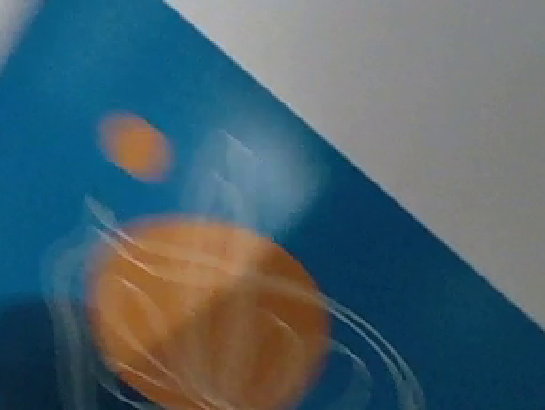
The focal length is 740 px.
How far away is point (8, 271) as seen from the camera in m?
0.48

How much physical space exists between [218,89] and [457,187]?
136mm

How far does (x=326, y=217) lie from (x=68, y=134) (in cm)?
15.6

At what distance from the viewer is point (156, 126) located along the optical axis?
16.39 inches

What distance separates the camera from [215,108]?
0.41 metres

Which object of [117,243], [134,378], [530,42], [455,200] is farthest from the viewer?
[134,378]

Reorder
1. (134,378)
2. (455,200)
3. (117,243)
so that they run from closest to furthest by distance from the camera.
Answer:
(455,200)
(117,243)
(134,378)

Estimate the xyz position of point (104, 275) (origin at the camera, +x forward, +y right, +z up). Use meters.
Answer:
(0.467, -0.109, -0.045)

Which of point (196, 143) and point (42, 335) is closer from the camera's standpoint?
point (196, 143)

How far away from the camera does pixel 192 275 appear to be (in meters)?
0.46

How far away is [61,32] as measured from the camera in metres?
0.40

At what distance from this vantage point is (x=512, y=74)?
0.38 metres

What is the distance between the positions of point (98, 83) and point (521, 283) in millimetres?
260

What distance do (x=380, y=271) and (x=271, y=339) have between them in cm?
8.5

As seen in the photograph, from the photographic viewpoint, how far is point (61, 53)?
15.96 inches

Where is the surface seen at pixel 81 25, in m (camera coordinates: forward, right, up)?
(0.397, -0.103, 0.096)

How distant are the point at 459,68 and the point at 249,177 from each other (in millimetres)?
122

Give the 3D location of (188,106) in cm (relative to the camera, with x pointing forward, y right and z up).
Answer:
(40.9, -4.7, 5.3)

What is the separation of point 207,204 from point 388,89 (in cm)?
11.9

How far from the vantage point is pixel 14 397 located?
53.1cm

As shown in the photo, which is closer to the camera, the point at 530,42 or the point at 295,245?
the point at 530,42

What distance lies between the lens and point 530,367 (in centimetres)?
45.1

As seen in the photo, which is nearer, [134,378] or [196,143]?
[196,143]
